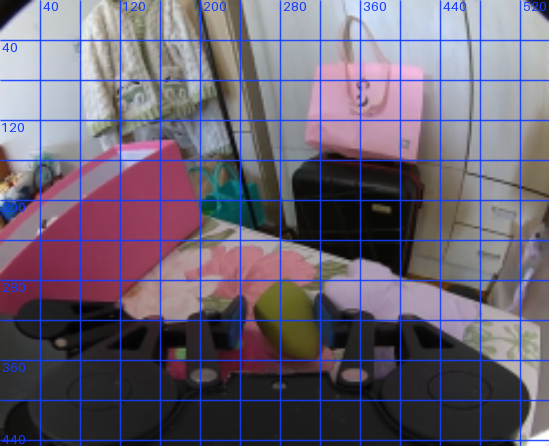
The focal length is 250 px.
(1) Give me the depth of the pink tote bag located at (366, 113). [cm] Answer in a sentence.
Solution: The pink tote bag located at (366, 113) is at a depth of 56.4 centimeters.
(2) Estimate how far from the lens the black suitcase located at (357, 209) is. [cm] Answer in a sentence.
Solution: Seen from the camera, the black suitcase located at (357, 209) lies at a depth of 64.4 centimeters.
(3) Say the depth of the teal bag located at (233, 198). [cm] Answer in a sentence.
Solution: The teal bag located at (233, 198) lies at roughly 96.8 centimeters from the camera.
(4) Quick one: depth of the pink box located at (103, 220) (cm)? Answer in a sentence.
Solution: Judging by eye, the pink box located at (103, 220) is 19.6 centimeters from the camera.
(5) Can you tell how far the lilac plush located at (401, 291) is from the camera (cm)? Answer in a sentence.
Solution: The lilac plush located at (401, 291) appears at a camera distance of 15.0 centimeters.
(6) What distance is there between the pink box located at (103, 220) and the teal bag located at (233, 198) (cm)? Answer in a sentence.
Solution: Between the pink box located at (103, 220) and the teal bag located at (233, 198), the distance is 78.7 centimeters.
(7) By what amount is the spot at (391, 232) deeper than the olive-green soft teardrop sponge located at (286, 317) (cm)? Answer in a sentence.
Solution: Relative to the olive-green soft teardrop sponge located at (286, 317), the spot at (391, 232) is further back by 49.0 centimeters.
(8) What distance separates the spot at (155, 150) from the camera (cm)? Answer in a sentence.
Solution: In camera coordinates, the spot at (155, 150) has a depth of 27.3 centimeters.
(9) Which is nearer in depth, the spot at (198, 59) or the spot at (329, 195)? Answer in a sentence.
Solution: For the spot at (198, 59) versus the spot at (329, 195), closer to the camera is the spot at (329, 195).
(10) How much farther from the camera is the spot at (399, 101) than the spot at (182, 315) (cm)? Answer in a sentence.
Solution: The depth of the spot at (399, 101) exceeds that of the spot at (182, 315) by 30.0 centimeters.
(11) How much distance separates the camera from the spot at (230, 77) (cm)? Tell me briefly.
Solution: The camera depth at the spot at (230, 77) is 92.9 centimeters.
